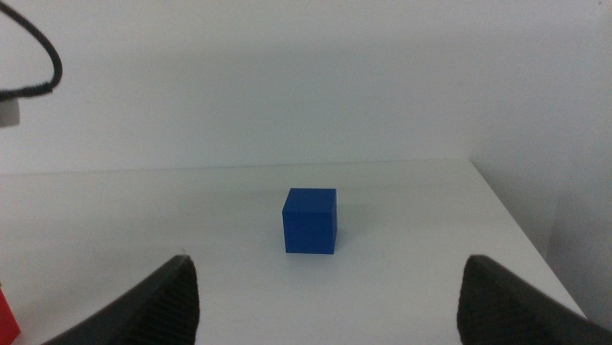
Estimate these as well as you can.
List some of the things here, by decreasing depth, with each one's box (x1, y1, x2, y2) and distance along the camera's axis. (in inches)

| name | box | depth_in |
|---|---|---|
| blue cube | [282, 188, 337, 254] | 16.6 |
| red object | [0, 289, 21, 345] | 13.8 |

